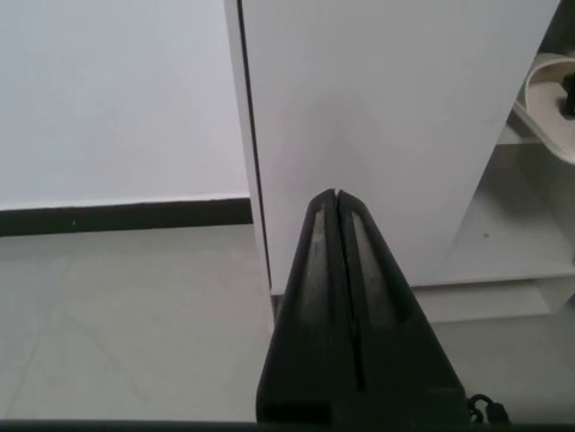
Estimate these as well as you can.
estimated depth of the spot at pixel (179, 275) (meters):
0.619
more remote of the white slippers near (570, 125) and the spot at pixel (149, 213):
spot at pixel (149, 213)
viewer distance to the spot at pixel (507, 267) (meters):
0.490
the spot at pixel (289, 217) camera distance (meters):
0.363
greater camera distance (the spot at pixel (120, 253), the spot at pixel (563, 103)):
spot at pixel (120, 253)
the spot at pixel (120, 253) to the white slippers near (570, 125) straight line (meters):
0.630
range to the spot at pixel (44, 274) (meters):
0.626
